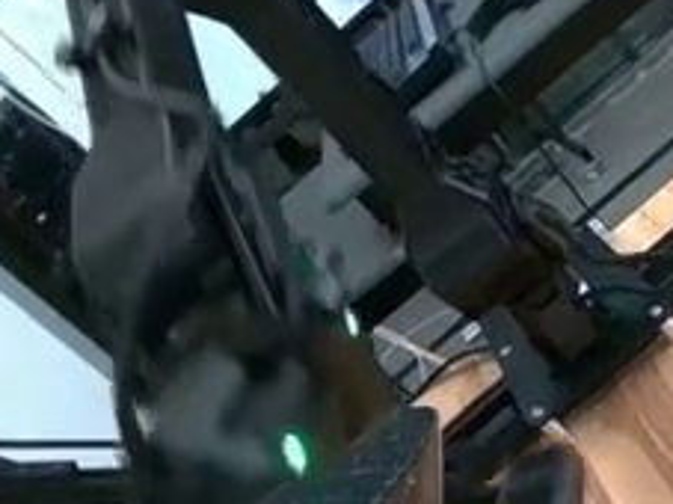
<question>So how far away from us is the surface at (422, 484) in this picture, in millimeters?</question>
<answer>It's about 92 millimeters away.</answer>
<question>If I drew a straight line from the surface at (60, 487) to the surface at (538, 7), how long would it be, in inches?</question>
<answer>About 24.3 inches.</answer>
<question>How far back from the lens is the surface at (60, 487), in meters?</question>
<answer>It's about 0.668 meters away.</answer>
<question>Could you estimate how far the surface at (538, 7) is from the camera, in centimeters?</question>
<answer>Maybe 95.5 centimeters.</answer>
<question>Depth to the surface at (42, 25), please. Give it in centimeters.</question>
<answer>Somewhere near 337.0 centimeters.</answer>
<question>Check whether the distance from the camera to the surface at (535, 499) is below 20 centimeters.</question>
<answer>No</answer>
